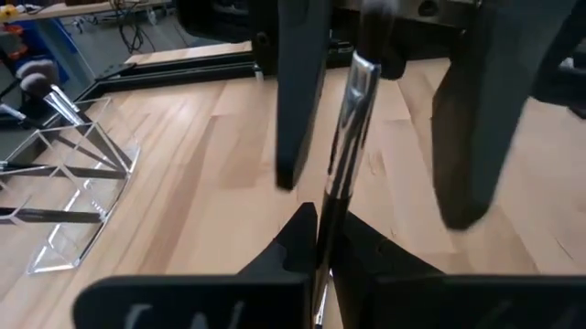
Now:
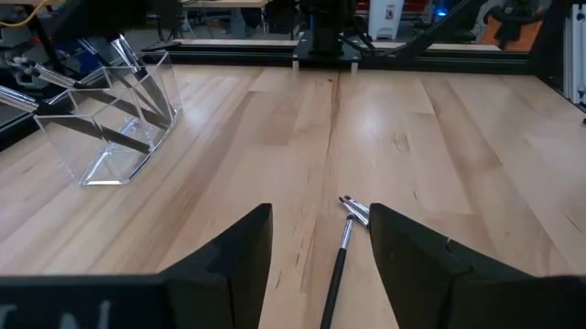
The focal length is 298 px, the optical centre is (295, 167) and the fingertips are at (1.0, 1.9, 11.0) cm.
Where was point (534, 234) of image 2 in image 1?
[522, 266]
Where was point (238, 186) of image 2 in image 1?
[205, 248]
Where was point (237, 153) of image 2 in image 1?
[202, 202]
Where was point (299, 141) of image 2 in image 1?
[267, 178]
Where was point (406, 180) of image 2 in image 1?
[383, 215]
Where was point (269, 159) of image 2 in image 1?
[236, 206]
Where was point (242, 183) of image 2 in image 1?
[209, 242]
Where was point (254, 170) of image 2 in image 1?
[221, 223]
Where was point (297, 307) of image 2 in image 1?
out of view
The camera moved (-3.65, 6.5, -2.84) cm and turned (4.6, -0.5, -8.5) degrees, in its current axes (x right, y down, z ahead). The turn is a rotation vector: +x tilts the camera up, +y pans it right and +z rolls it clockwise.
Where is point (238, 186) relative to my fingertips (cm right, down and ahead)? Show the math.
Match in image 1: (205, 248)
Lens distortion: small
With the camera's turn undone = (205, 248) rotated by (-4.6, 0.5, 8.5) degrees = (193, 259)
Parallax in y = 259 - 186 = 73 px
Pixels from centre = 259 - 167 = 92 px
Depth = (focal length · move down - pixels from centre · move ahead) / parallax = (298 · 6.5 - 92 · (-2.84)) / 73 = (1937 - (-261.28)) / 73 = 2198.28 / 73 = 30.1 cm
Right of the camera = (x - centre x) · depth / focal length = (238 - 295) · 30.1 / 298 = -5.8 cm
Down from the camera = (y - centre y) · depth / focal length = (186 - 167) · 30.1 / 298 = 1.9 cm
Offset = (right, down, depth) - fingertips = (-5.8, 1.9, 30.1) - (1.0, 1.9, 11.0) = (-6.8, 0.0, 19.1) cm
Between the fingers? no
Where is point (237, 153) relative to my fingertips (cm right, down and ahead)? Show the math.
Match in image 1: (202, 202)
Lens distortion: small
With the camera's turn undone = (202, 202) rotated by (-4.6, 0.5, 8.5) degrees = (198, 212)
Parallax in y = 212 - 153 = 59 px
Pixels from centre = 212 - 167 = 45 px
Depth = (focal length · move down - pixels from centre · move ahead) / parallax = (298 · 6.5 - 45 · (-2.84)) / 59 = (1937 - (-127.8)) / 59 = 2064.8 / 59 = 35.0 cm
Right of the camera = (x - centre x) · depth / focal length = (237 - 295) · 35.0 / 298 = -6.8 cm
Down from the camera = (y - centre y) · depth / focal length = (153 - 167) · 35.0 / 298 = -1.6 cm
Offset = (right, down, depth) - fingertips = (-6.8, -1.6, 35.0) - (1.0, 1.9, 11.0) = (-7.8, -3.5, 24.0) cm
Between the fingers? no
